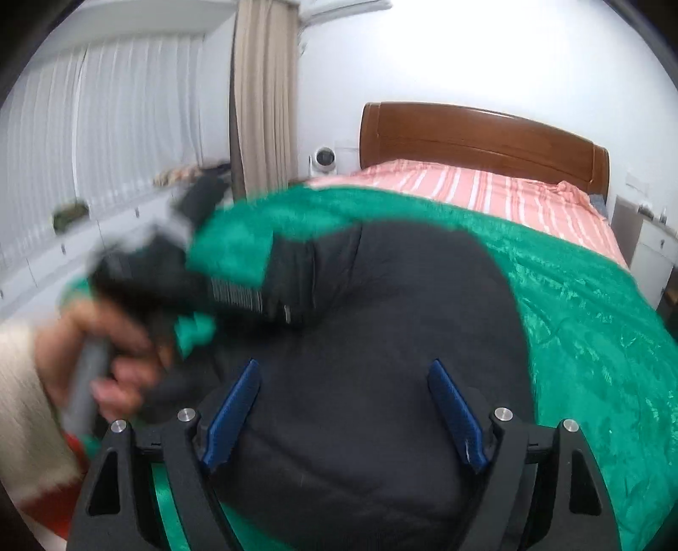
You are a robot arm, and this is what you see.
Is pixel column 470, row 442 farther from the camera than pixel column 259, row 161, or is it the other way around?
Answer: pixel column 259, row 161
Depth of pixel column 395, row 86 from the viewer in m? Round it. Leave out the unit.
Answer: 1.5
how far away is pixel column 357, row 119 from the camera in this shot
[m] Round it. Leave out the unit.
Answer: 1.9
